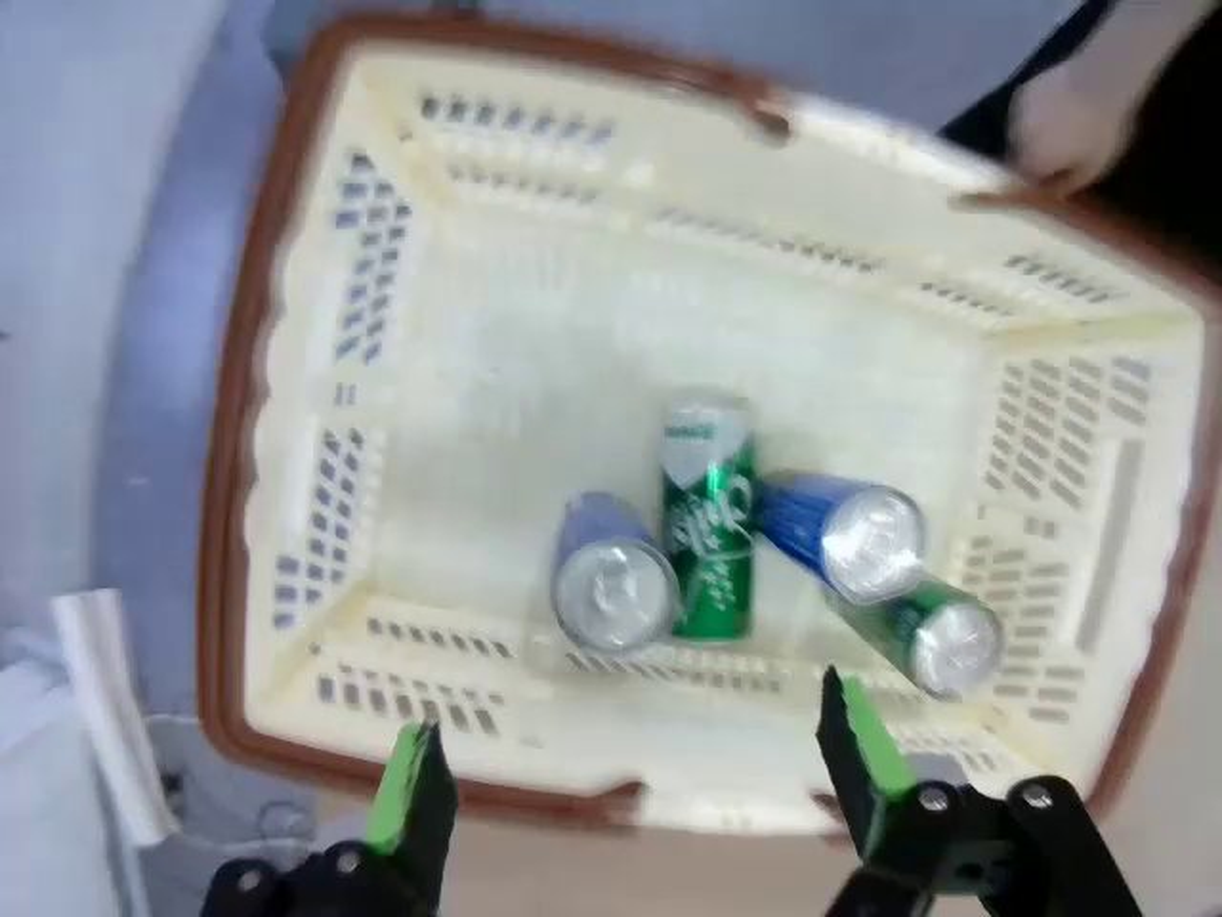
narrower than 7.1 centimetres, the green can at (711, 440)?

yes

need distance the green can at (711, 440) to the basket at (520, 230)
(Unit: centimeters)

16.2 centimetres

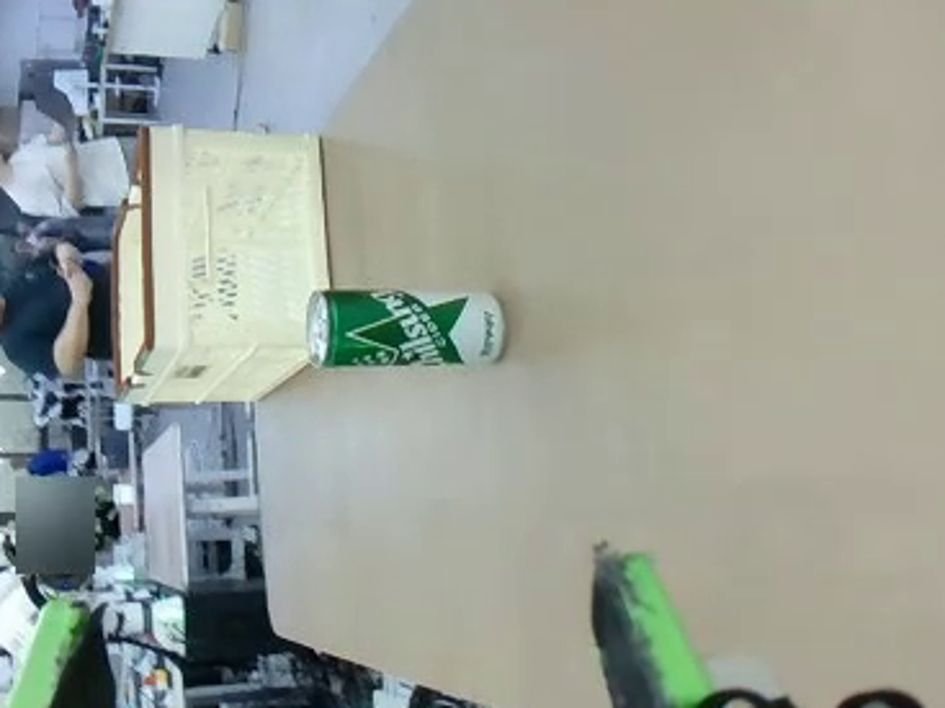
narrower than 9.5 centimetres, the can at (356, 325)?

yes

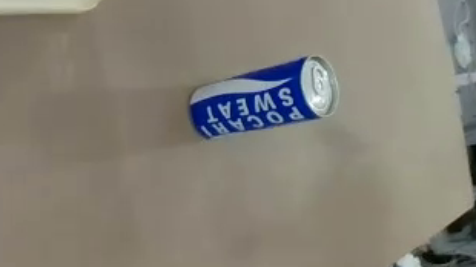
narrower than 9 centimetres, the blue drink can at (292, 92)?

yes

